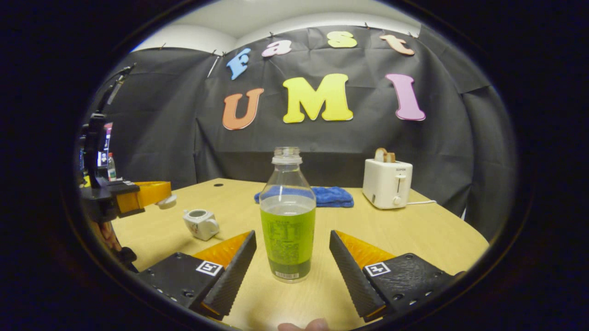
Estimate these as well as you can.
Operator: Which one is deeper in the image, the small white teapot seen at (x=200, y=224) or the surface at (x=239, y=160)? Use a full sentence.
Robot: Comparing the surface at (x=239, y=160) with the small white teapot seen at (x=200, y=224), the object at greater depth is the surface at (x=239, y=160).
Operator: Which one is deeper in the image, the surface at (x=281, y=205) or the surface at (x=319, y=194)? Use a full sentence.
Robot: Comparing the surface at (x=319, y=194) with the surface at (x=281, y=205), the object at greater depth is the surface at (x=319, y=194).
Operator: Which one is deeper in the image, the surface at (x=318, y=220) or the surface at (x=401, y=234)? Use a full sentence.
Robot: Comparing the surface at (x=401, y=234) with the surface at (x=318, y=220), the object at greater depth is the surface at (x=318, y=220).
Operator: Which one is deeper in the image, the surface at (x=393, y=260) or the surface at (x=270, y=150)? Use a full sentence.
Robot: Comparing the surface at (x=270, y=150) with the surface at (x=393, y=260), the object at greater depth is the surface at (x=270, y=150).
Operator: What's the 3D distance the small white teapot seen at (x=200, y=224) to the surface at (x=281, y=205)? [cm] Use a full sentence.
Robot: The distance from the small white teapot seen at (x=200, y=224) to the surface at (x=281, y=205) is 21.3 centimeters.
